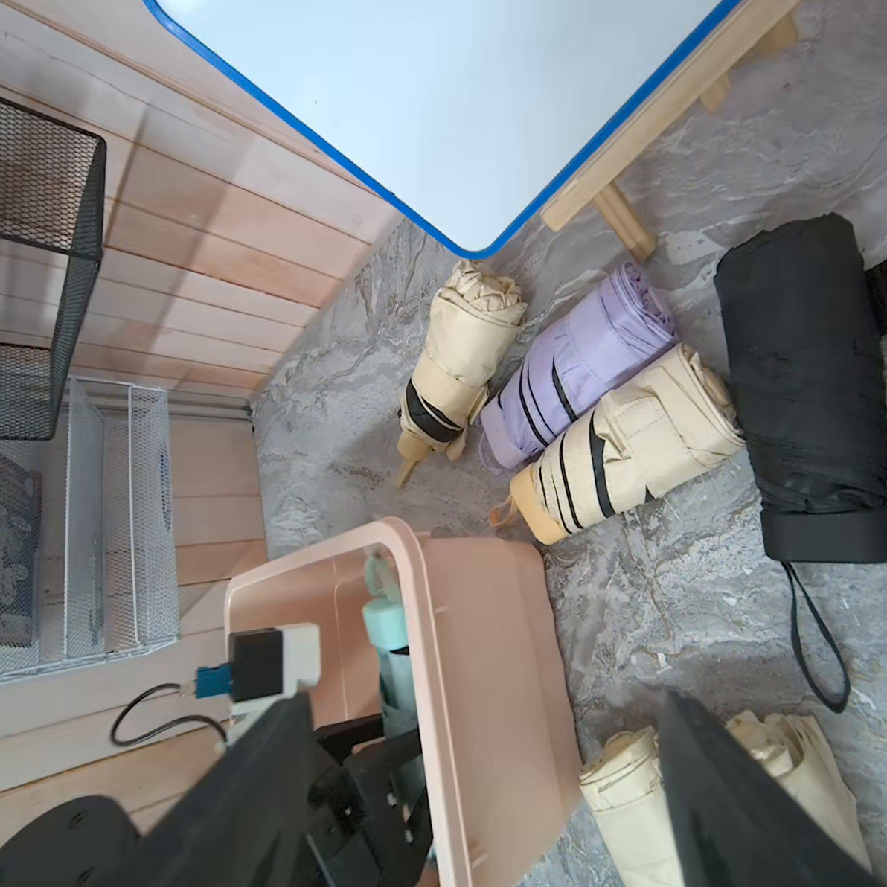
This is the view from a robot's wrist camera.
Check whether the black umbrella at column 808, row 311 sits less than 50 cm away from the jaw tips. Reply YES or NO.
YES
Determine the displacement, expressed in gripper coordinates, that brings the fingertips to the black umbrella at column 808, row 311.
14.9 cm right, then 3.4 cm up, then 17.5 cm forward
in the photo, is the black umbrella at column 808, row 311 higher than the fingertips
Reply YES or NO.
YES
